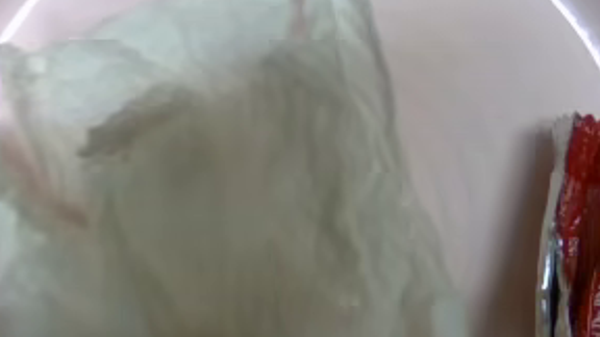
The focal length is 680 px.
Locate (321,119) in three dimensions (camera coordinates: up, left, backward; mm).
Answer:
(11, -5, -148)

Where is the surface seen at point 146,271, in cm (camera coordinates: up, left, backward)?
(-2.2, 3.2, -14.2)

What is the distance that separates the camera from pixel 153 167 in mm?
144

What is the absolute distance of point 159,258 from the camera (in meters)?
0.143

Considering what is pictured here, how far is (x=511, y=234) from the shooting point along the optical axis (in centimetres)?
15.7

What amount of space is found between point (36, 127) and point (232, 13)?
0.162 ft

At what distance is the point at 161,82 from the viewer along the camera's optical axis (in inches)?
5.75

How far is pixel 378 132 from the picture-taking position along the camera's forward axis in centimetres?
14.9

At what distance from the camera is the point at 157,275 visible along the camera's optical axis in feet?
0.467

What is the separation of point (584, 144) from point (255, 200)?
0.067 meters

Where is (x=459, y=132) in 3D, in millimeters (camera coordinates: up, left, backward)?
(9, -37, -158)

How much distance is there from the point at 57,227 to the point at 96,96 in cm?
2.9

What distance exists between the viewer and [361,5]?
0.499 feet

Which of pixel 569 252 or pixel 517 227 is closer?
pixel 569 252

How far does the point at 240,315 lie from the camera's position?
0.142m

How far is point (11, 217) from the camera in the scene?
0.139 metres

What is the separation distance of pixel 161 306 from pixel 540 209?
0.087 m

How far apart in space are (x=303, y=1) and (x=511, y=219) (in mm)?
69

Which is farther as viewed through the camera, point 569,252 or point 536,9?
point 536,9

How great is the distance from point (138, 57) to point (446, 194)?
0.250 feet
